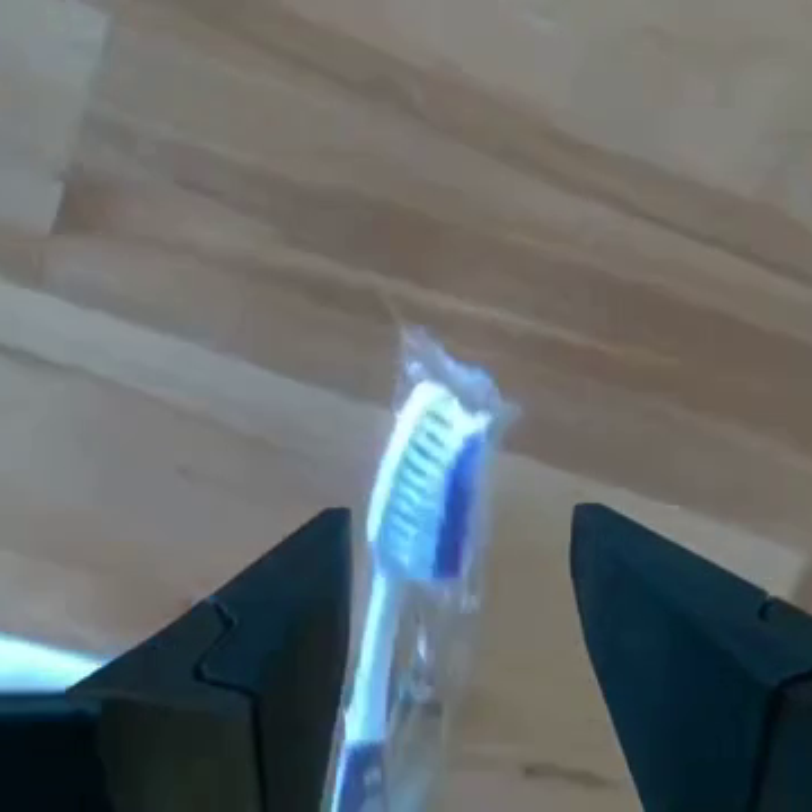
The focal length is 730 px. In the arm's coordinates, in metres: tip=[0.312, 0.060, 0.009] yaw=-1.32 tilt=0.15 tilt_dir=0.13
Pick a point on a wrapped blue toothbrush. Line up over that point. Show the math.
Wrapped blue toothbrush: at (425, 483)
Where the gripper would land: (465, 492)
Error right in the picture ≈ -0.007 m
Error up in the picture ≈ 0.002 m
Picture right, in the arm's axes = (cos(yaw), sin(yaw)) = (cos(-1.32), sin(-1.32)) = (0.248, -0.969)
Picture up, in the arm's axes = (-sin(yaw), cos(yaw)) = (0.969, 0.248)
Move = error right × picture right + error up × picture up = -0.007 × (0.248, -0.969) + 0.002 × (0.969, 0.248) = (0.000, 0.007) m
New position = tip + move = (0.312, 0.060) + (0.000, 0.007) = (0.312, 0.067) m
Length of the move = √(0.000² + 0.007²) = 0.007 m
Lined up to begin with (within 0.02 m)? 0.007 < 0.02, so yes
